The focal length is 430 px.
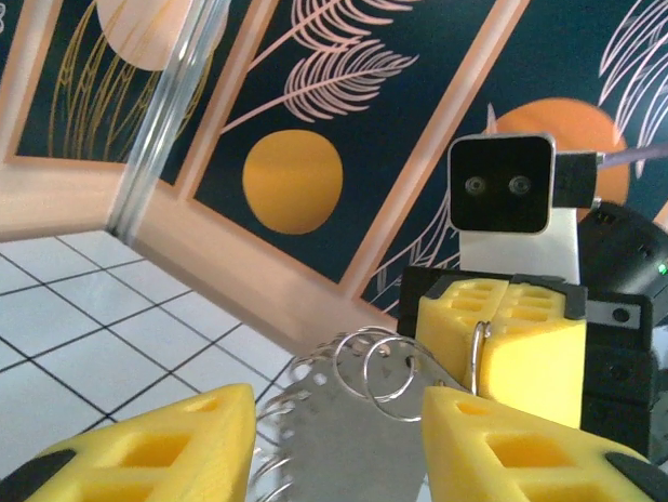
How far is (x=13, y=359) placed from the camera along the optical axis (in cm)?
40.9

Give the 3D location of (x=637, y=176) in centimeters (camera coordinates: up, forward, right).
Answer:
(10.5, 60.4, 43.1)

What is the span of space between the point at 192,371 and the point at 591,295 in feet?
1.512

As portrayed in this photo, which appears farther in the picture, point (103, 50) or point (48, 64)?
point (103, 50)

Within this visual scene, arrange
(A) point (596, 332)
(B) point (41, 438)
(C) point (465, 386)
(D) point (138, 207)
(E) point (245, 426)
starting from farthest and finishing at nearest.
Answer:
(D) point (138, 207) > (B) point (41, 438) > (A) point (596, 332) > (C) point (465, 386) > (E) point (245, 426)

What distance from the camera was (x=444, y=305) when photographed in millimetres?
138

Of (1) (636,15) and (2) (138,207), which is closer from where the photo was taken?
(1) (636,15)

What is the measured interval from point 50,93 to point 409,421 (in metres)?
0.627

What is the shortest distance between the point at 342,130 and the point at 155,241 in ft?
1.346

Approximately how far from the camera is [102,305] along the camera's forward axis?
549 millimetres

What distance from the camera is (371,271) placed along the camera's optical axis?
0.718m

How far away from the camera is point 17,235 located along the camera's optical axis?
610mm

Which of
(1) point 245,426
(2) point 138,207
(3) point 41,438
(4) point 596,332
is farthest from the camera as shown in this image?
(2) point 138,207

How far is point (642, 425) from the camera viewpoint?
0.155 meters

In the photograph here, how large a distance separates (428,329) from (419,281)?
0.216 feet

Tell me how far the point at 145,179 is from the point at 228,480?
2.580 feet

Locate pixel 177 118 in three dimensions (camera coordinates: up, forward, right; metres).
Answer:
(0.233, 0.748, -0.275)

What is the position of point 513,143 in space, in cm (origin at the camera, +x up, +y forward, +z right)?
(4.4, 17.6, 7.4)

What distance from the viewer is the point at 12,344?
1.390 feet

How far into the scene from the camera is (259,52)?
2.313 feet

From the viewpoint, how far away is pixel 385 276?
2.341ft

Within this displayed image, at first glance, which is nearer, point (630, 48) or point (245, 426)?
point (245, 426)

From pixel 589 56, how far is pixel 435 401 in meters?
0.683
